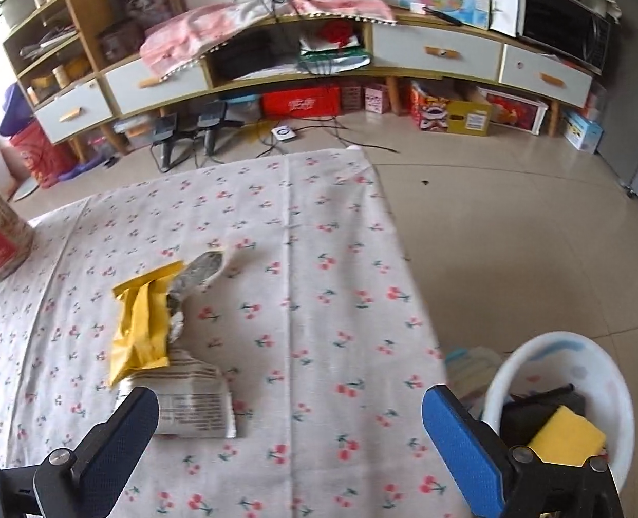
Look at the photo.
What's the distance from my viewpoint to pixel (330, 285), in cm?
25.9 cm
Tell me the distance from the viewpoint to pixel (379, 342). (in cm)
23.0 cm
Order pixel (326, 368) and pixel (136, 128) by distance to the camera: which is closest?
pixel (326, 368)
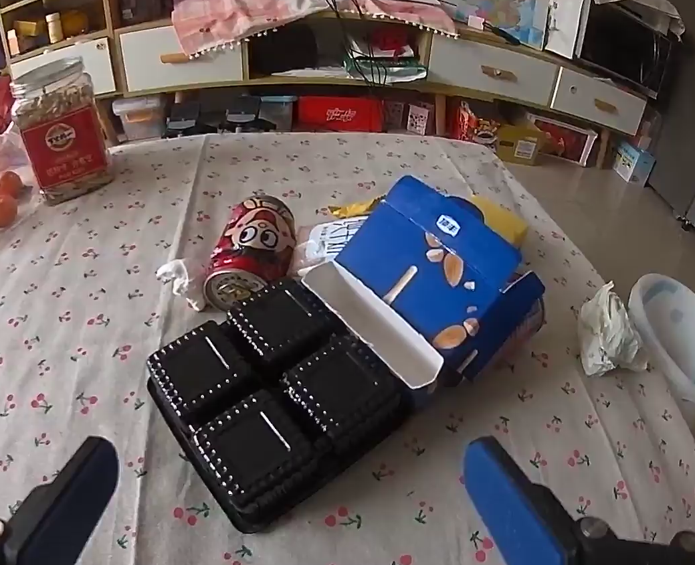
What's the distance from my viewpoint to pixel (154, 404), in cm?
21.8 cm
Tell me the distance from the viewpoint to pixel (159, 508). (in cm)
17.4 cm
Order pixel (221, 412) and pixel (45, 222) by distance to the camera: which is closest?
pixel (221, 412)
